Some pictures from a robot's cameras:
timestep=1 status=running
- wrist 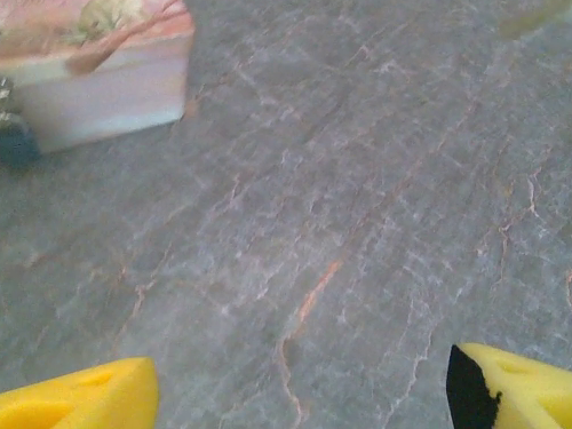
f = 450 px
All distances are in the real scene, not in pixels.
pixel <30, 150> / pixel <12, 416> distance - 9.8in
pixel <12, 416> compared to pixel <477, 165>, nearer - pixel <12, 416>
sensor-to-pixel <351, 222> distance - 13.5in
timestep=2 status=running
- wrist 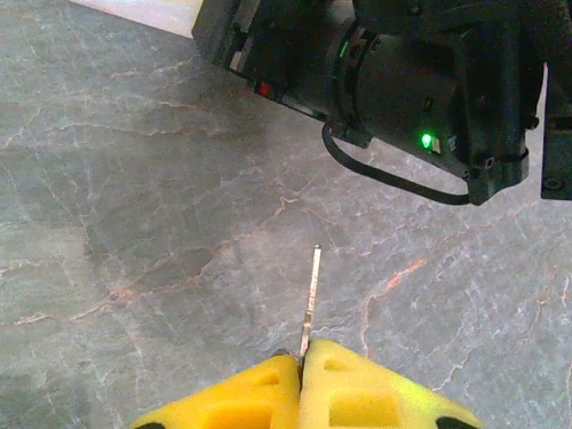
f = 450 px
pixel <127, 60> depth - 11.3in
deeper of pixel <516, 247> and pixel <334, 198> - pixel <516, 247>
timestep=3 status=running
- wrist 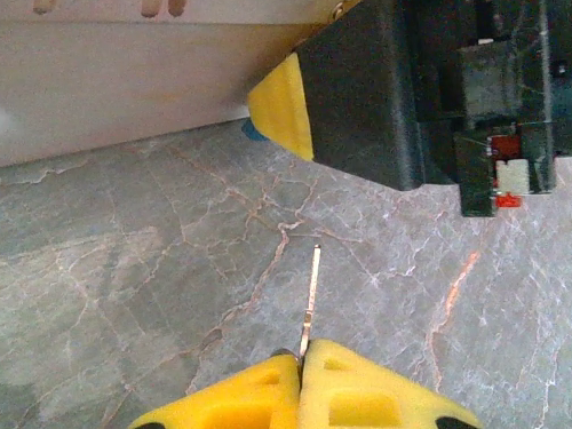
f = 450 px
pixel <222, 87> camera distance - 6.4in
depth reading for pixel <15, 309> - 5.5in
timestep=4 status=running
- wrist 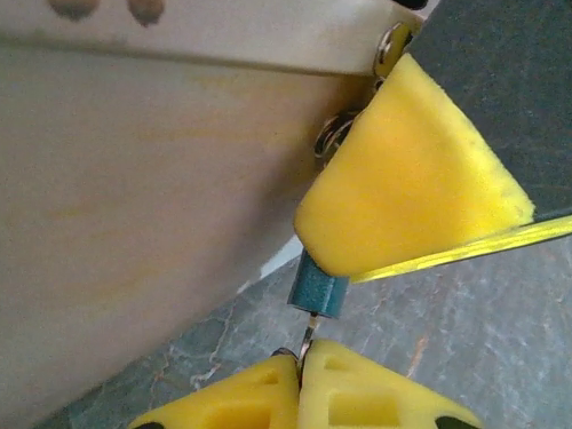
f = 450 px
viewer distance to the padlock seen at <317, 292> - 3.6in
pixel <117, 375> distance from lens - 6.8in
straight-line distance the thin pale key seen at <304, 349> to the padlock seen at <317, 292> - 0.5in
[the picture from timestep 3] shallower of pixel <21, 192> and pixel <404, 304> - pixel <21, 192>
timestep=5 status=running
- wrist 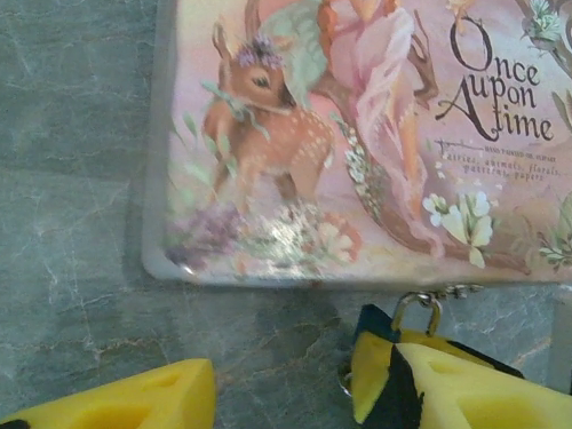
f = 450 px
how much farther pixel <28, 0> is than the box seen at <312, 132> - 2.0in
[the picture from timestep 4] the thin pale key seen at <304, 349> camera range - 3.5in
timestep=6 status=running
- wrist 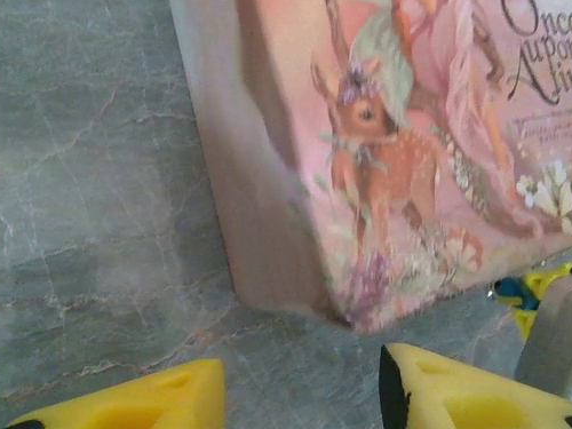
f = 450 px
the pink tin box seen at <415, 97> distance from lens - 6.2in
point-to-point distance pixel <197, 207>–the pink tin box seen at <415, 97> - 4.2in
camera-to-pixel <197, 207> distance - 8.1in
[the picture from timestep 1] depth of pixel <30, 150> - 11.1in
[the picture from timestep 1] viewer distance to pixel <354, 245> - 13.1in
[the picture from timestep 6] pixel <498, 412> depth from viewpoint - 2.8in
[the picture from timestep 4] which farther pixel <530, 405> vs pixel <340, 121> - pixel <530, 405>
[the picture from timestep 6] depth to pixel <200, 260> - 8.0in
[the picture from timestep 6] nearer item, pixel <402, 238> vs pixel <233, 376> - pixel <402, 238>
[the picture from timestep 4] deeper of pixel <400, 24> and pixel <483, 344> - pixel <483, 344>
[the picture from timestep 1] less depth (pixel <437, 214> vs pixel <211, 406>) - pixel <211, 406>
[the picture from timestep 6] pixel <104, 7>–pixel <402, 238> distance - 6.5in
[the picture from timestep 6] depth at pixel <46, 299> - 6.9in
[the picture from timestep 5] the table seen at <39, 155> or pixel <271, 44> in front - pixel <271, 44>
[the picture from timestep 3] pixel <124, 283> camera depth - 6.2in
